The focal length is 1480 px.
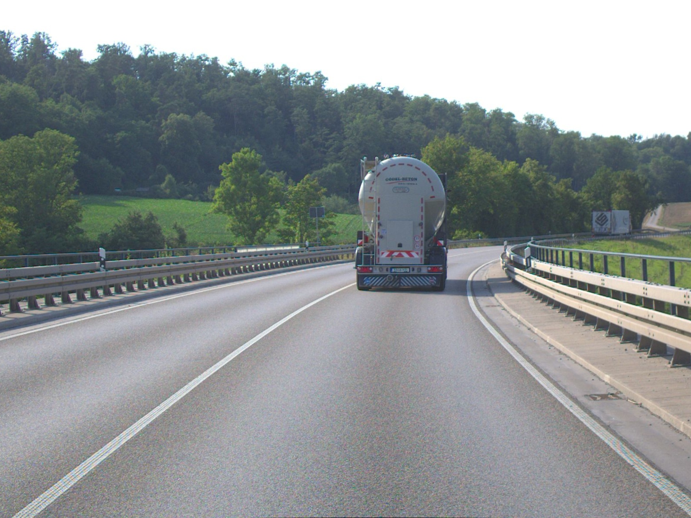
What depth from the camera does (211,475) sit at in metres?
8.56

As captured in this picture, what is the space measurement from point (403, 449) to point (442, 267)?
1225 inches

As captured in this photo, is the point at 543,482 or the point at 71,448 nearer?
the point at 543,482

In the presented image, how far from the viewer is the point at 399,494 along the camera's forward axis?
7.94 m

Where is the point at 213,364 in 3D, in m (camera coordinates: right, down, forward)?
(-1.37, 1.09, 15.45)

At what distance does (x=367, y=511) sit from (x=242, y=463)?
5.93ft

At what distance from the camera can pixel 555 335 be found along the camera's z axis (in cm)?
1995

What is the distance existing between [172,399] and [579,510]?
5370 mm

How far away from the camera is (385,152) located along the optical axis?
4140 cm

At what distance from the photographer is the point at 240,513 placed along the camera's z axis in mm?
7389

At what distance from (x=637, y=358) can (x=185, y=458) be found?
24.0ft

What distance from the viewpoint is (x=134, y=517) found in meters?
7.31

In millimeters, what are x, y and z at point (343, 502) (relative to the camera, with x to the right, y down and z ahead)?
(-8, 1261, 7731)

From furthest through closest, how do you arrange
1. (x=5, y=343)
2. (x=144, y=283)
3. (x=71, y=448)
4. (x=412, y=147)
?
(x=412, y=147), (x=144, y=283), (x=5, y=343), (x=71, y=448)

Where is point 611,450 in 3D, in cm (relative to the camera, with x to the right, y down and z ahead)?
(173, 124, 962)

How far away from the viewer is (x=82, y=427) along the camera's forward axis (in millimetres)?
10566

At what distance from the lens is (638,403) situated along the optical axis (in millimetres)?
12210

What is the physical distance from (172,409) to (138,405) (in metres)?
0.53

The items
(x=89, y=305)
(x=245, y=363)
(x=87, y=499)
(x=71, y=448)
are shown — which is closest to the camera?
(x=87, y=499)

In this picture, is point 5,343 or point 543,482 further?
point 5,343

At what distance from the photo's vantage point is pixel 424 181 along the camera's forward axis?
4094 cm

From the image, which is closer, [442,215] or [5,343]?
[5,343]

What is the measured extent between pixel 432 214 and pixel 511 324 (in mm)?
18930
